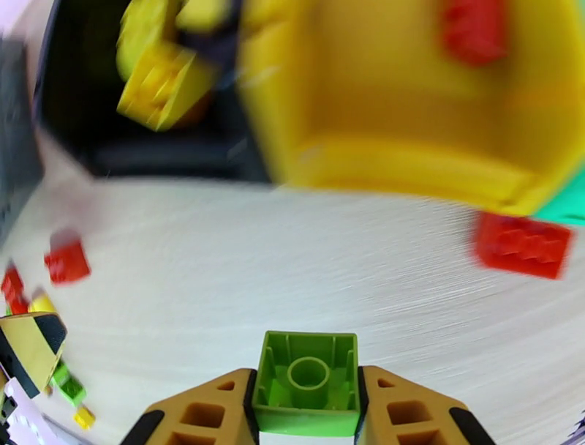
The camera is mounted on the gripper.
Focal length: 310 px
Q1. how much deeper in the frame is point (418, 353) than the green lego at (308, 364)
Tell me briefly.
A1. About 9.1cm.

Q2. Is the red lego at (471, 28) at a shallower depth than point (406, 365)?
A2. Yes.

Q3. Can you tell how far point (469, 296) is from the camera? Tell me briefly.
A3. That's 16.4cm.

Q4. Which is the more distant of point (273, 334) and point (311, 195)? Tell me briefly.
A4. Point (311, 195) sits farther back.

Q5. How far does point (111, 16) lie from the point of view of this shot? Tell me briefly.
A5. It's roughly 11.7cm from the lens.

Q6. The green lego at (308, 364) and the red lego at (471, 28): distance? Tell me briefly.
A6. 15.3cm

